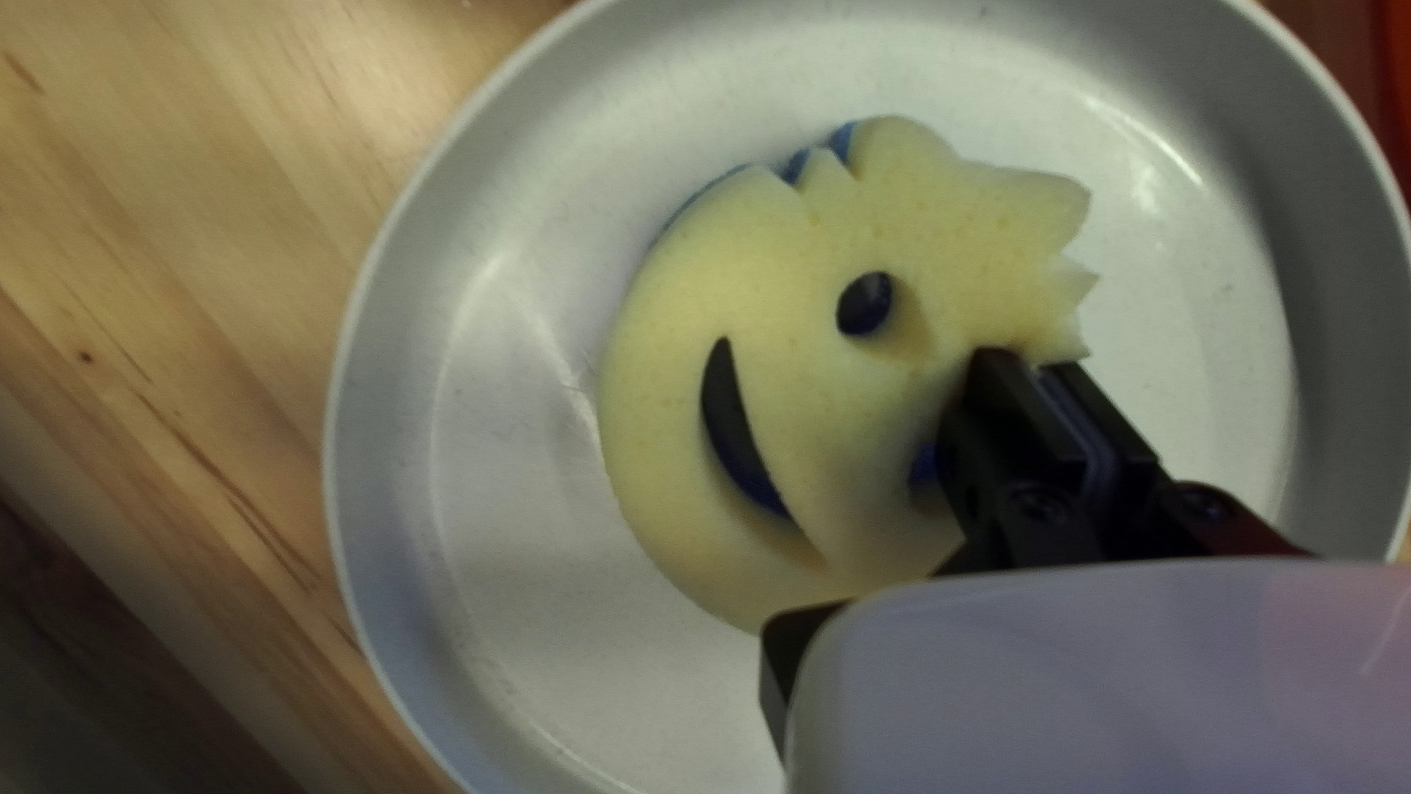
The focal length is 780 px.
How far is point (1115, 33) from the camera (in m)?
0.165
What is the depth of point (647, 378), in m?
0.155
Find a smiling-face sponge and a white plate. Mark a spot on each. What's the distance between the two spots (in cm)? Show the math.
Smiling-face sponge: at (923, 216), depth ≈ 14.5 cm
White plate: at (570, 682), depth ≈ 21.8 cm
Gap in the image plane ≈ 13.6 cm
Depth gap = 21.8 − 14.5 = 7.3 cm
Distance = √(gap in the image plane² + depth gap²) = √(13.6² + 7.3²) = 15.4 cm
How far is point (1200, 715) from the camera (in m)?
0.065
